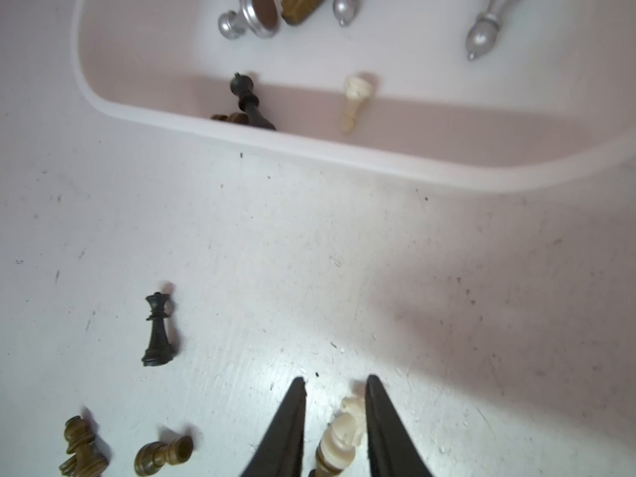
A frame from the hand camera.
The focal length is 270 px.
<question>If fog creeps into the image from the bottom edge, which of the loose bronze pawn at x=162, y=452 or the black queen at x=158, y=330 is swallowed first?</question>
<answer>the loose bronze pawn</answer>
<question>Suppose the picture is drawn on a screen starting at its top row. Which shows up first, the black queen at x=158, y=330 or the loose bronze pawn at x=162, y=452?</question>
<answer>the black queen</answer>
